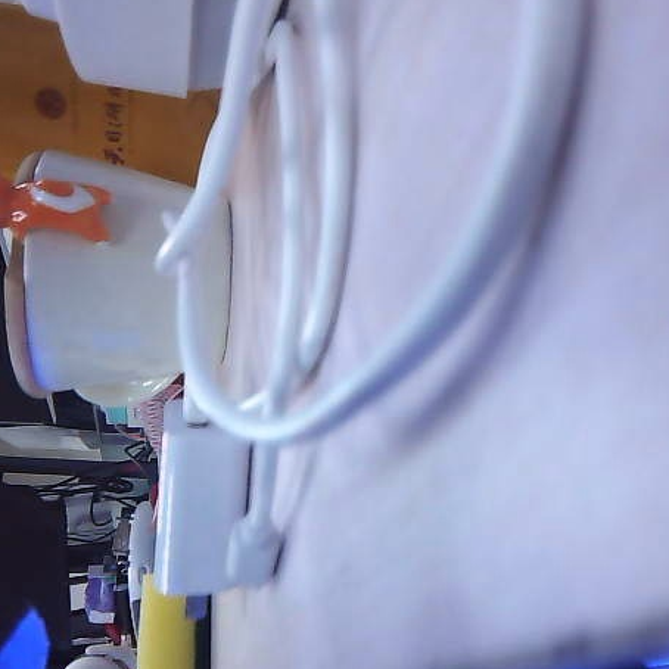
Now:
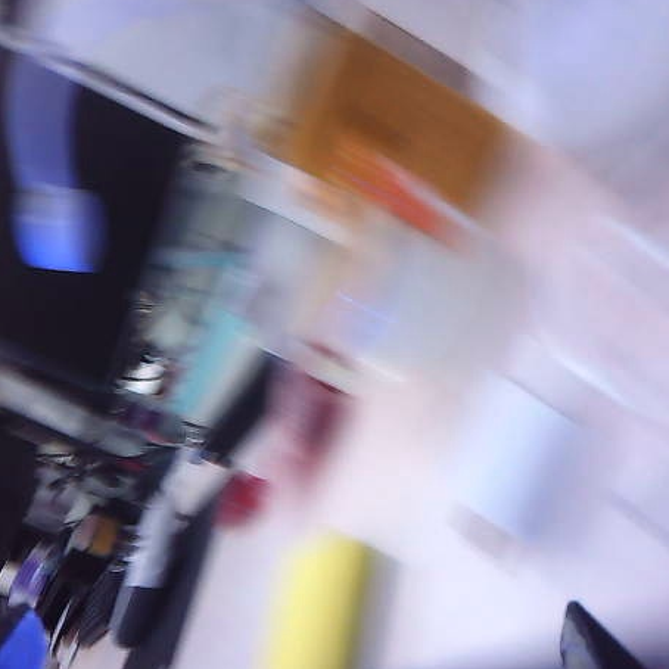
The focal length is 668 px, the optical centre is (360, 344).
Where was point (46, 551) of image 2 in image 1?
[102, 564]
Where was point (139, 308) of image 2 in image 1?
hidden
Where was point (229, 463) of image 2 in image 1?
hidden
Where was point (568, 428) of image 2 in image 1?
[251, 459]
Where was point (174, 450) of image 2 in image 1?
hidden
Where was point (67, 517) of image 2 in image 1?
[112, 524]
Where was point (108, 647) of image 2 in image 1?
hidden
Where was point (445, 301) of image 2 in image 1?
[166, 301]
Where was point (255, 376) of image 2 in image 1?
hidden
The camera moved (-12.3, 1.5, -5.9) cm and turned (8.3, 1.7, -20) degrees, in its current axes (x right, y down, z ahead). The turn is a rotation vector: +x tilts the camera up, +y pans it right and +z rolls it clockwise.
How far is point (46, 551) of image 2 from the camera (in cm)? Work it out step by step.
In image 1: (102, 564)
Lens distortion: small
With the camera's turn undone = (102, 564) rotated by (-8.3, -1.7, 20) degrees = (-16, 564)
Parallax in x = -16 - 46 = -62 px
Pixels from centre = -16 - 360 = -376 px
Depth = (focal length · move right - pixels from centre · move ahead) / parallax = (668 · (-12.3) - (-376) · (-5.9)) / (-62) = (-8216.4 - 2218.4) / (-62) = -10434.8 / (-62) = 168.3 cm
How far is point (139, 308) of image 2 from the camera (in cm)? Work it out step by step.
In image 1: hidden, so can't triangulate
Depth ≈ 82.5 cm
